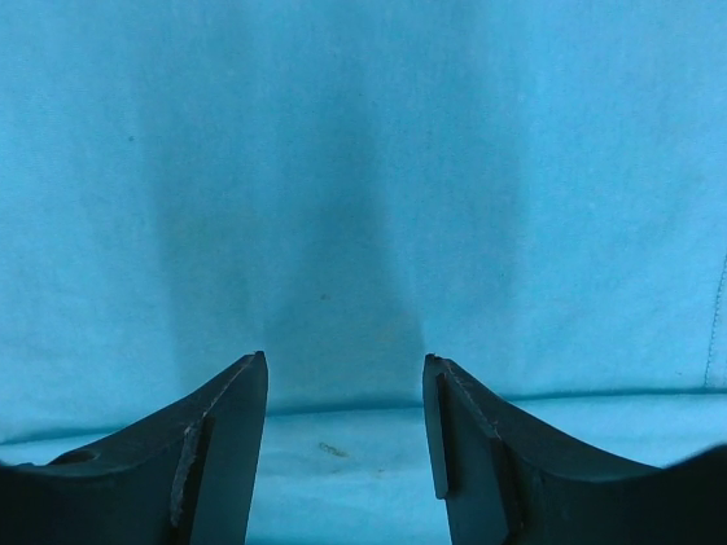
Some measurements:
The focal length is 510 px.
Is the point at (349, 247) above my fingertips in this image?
yes

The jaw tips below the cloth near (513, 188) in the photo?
yes

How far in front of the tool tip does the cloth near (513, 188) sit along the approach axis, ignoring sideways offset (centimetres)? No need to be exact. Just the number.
4

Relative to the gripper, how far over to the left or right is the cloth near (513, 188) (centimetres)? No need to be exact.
5 right

